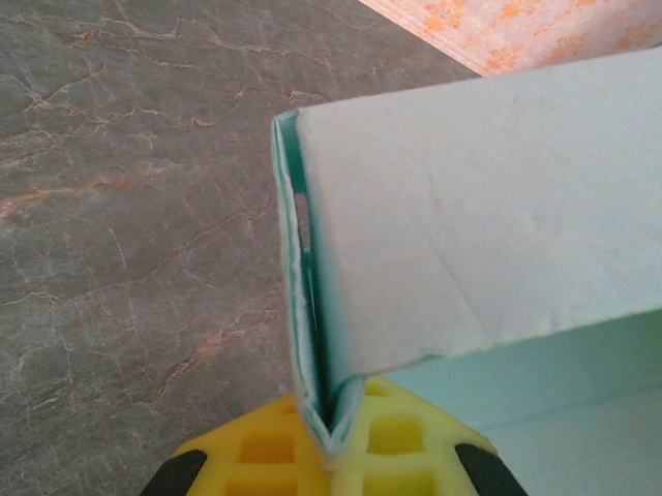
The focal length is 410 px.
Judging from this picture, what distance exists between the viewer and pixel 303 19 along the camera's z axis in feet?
1.179

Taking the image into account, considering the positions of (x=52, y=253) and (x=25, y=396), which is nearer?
(x=25, y=396)

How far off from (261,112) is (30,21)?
137 mm

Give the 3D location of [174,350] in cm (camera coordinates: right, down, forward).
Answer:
(-7.8, 5.2, 20.8)

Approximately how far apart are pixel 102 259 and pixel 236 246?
7.5cm

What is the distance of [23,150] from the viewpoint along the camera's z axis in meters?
0.191

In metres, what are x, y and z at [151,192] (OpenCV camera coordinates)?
(-0.097, -0.031, 0.225)

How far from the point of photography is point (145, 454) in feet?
0.611

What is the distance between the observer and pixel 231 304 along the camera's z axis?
0.773ft

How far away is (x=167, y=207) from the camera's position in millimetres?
228

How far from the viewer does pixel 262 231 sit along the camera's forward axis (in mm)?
264

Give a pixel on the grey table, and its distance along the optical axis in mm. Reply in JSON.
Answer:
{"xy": [124, 207], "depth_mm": 213}

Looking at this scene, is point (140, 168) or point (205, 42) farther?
point (205, 42)

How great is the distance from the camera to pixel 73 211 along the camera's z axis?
197 mm

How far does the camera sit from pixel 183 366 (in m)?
0.208

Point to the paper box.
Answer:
(465, 207)

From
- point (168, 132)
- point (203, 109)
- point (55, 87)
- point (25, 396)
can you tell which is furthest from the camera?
point (203, 109)

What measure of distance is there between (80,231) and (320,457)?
0.185 meters

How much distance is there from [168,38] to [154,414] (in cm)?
22.7
